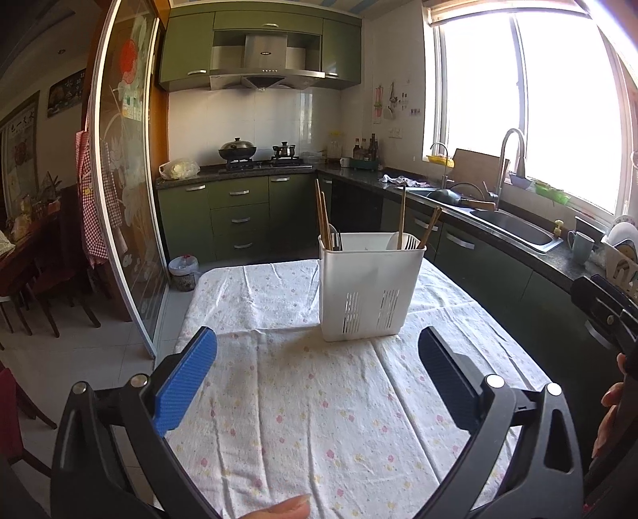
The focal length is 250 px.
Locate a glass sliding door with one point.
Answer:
[128, 199]

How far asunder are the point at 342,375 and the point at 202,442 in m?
0.21

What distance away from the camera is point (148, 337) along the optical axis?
105.7 cm

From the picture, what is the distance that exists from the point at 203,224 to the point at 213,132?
0.94 meters

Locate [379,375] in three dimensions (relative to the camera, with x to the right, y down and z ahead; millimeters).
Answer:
(89, 162, 314)

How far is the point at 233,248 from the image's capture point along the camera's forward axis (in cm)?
196.9

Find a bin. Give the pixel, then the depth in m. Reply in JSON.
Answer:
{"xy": [183, 271], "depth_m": 1.643}

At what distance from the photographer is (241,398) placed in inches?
10.75

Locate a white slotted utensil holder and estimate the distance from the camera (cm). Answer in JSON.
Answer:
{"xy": [371, 287], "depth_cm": 33.2}

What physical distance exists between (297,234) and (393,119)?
129.3 centimetres

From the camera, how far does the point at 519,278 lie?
0.56 metres

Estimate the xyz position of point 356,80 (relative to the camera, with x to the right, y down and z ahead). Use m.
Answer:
(0.366, -1.683, 1.819)

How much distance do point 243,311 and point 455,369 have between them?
0.41 m

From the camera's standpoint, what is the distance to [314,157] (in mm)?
2304

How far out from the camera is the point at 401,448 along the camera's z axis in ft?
0.69

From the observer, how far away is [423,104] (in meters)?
1.39

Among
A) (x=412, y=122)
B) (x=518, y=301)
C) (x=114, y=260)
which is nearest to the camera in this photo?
(x=518, y=301)

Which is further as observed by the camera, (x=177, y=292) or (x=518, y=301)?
(x=177, y=292)

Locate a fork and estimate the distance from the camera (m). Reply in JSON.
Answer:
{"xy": [410, 241], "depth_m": 0.356}

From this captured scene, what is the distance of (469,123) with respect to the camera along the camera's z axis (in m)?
1.20

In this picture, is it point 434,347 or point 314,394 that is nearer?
point 434,347
